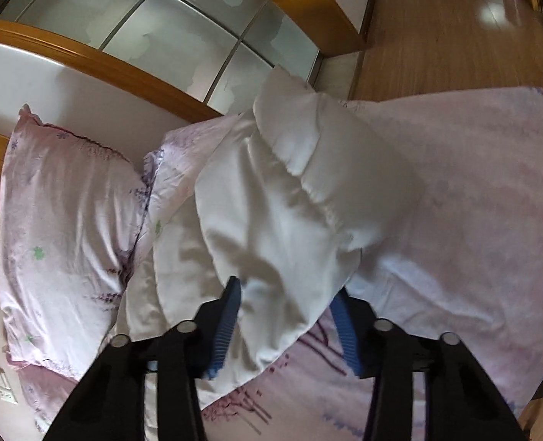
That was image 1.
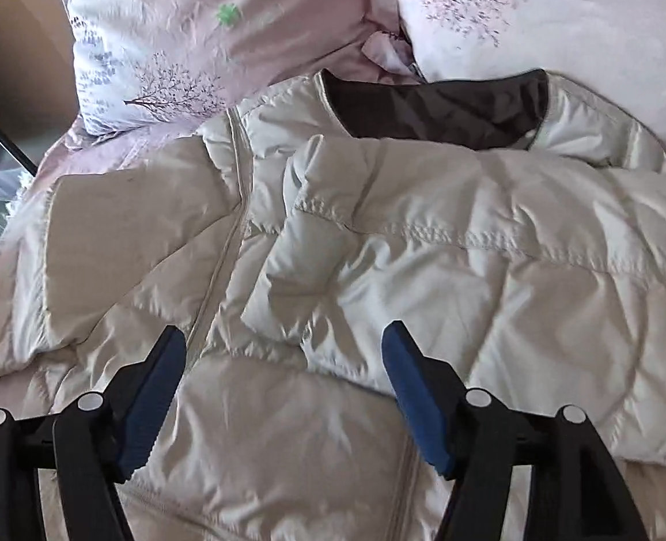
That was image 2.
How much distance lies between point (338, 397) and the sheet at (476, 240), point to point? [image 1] 11.4 cm
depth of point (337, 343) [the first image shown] 11.4 cm
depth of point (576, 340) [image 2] 14.7 cm
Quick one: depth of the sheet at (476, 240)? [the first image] 7.9 cm
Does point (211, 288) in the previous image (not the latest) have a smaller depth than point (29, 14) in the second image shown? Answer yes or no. yes
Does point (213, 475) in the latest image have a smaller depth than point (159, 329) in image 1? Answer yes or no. yes
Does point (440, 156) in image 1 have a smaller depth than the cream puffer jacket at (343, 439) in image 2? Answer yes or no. yes
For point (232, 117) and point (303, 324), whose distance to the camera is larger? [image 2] point (232, 117)
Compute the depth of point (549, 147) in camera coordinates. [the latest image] 22.1 cm
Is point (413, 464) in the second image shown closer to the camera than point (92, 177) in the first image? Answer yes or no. yes
